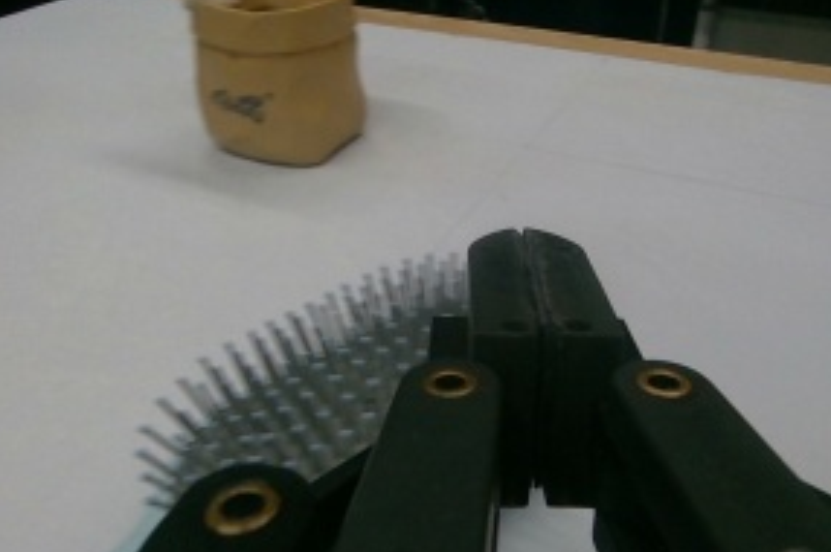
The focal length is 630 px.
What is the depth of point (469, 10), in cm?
196.7
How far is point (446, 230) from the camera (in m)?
0.271
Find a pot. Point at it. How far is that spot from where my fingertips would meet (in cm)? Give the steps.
Where the fingertips would meet: pixel (519, 303), depth ≈ 11.2 cm
Pot: pixel (277, 68), depth ≈ 28.8 cm
Ahead = object depth - fingertip depth = 28.8 - 11.2 = 17.6 cm
Right of the fingertips ≈ -9.7 cm
Down from the fingertips ≈ -9.7 cm
Total distance = √(ahead² + right² + down²) = √(17.6² + (-9.7)² + (-9.7)²) = 22.3 cm
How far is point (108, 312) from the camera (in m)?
0.234
